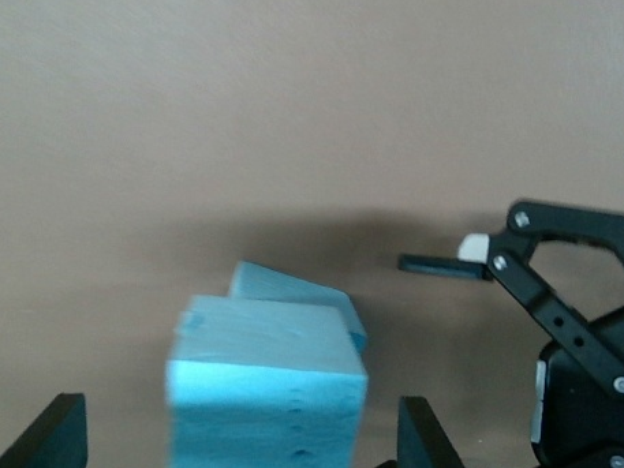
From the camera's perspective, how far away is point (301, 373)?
0.147 meters

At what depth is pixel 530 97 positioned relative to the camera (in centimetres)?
26.8

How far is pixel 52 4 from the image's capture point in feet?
0.770

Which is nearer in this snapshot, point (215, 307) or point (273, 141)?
point (215, 307)

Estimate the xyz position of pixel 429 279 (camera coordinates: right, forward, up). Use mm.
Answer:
(61, 284, -23)

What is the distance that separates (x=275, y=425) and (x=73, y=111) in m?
0.182

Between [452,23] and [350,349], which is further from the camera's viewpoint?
[452,23]

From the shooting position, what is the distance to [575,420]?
0.629 feet

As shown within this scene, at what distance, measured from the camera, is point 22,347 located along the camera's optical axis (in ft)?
0.884

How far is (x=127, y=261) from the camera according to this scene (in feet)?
0.870

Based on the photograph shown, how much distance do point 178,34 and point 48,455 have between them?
19.0 centimetres

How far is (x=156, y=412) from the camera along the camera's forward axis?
28.5cm

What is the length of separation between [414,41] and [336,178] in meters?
0.076

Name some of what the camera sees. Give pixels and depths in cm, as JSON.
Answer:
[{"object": "top block", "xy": [266, 414], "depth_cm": 14.9}]

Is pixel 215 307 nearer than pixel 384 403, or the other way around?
pixel 215 307

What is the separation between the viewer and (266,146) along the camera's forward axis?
26.0 centimetres

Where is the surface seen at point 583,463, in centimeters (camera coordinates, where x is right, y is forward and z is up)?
(9.1, 18.8, -7.7)

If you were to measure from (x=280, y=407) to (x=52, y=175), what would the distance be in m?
0.175
